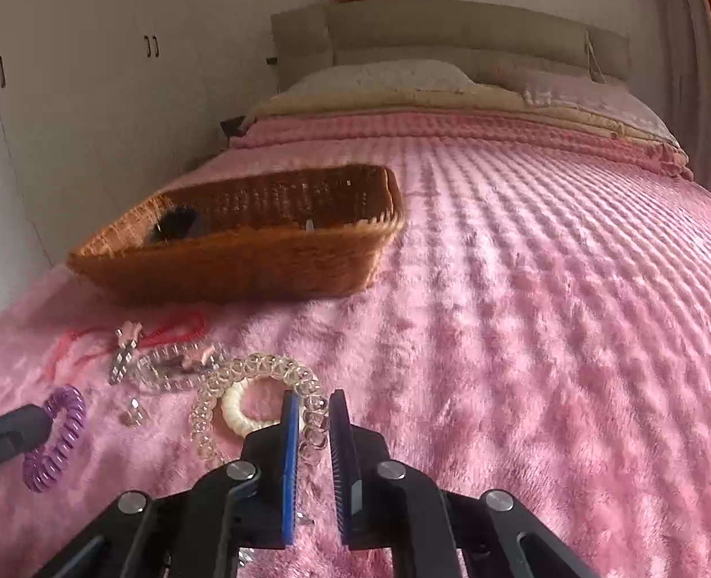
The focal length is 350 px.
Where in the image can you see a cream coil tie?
(236, 404)

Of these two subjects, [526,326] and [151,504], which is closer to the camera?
[151,504]

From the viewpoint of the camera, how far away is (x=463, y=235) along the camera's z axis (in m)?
0.335

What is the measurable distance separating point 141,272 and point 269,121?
1.008 m

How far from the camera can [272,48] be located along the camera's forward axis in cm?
158.1

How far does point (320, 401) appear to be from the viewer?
0.395 feet

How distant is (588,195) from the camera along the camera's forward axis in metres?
0.459

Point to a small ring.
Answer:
[134, 412]

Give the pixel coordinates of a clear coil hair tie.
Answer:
(260,381)

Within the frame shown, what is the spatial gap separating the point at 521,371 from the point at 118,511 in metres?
0.201

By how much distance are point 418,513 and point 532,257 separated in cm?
28.7

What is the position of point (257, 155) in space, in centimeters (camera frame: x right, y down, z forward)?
(-23.6, -33.7, 80.8)

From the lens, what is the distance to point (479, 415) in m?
0.164

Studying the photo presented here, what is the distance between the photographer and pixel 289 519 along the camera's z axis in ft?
0.204

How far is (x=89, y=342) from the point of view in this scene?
0.758ft

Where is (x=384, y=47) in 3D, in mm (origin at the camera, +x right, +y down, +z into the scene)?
(171, -1158, 1389)

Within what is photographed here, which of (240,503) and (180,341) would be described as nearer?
(240,503)

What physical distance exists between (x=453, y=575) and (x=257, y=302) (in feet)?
0.782

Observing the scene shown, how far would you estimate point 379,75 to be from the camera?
1080mm

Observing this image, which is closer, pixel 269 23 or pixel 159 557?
pixel 159 557
